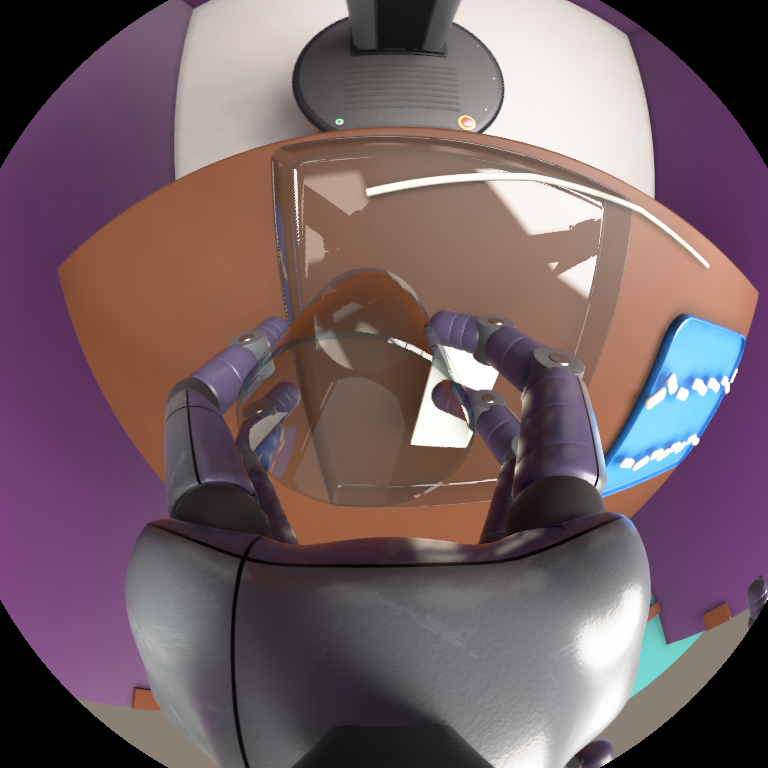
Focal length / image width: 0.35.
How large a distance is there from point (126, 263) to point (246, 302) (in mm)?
206

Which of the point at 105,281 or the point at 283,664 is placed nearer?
the point at 283,664

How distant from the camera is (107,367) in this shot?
0.29m

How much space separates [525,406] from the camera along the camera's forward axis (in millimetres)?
73

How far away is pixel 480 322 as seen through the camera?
113 millimetres

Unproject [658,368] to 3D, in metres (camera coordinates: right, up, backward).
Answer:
(0.462, 0.026, -0.275)

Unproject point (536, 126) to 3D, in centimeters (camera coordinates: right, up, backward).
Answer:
(58.2, 98.3, -54.3)

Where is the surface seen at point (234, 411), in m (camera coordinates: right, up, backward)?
(-0.213, -0.039, -0.337)

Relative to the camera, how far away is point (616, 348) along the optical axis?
0.912 ft

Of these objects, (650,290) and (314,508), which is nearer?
(650,290)

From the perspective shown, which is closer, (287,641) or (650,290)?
(287,641)

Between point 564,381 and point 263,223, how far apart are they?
0.881 feet

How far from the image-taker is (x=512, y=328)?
10.6cm

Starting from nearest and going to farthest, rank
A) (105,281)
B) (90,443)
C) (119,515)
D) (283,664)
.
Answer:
(283,664), (105,281), (90,443), (119,515)

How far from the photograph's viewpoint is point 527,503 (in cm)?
4.2

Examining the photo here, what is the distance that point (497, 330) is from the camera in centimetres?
10.7

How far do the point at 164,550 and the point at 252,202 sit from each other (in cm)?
27.8

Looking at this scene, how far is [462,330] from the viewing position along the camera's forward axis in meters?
0.12

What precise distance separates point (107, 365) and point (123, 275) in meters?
0.20

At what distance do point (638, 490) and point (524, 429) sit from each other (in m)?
1.05

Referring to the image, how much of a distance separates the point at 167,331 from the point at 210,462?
33.7 centimetres

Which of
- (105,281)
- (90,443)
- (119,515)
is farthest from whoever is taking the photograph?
(119,515)

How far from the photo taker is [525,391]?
0.08 meters
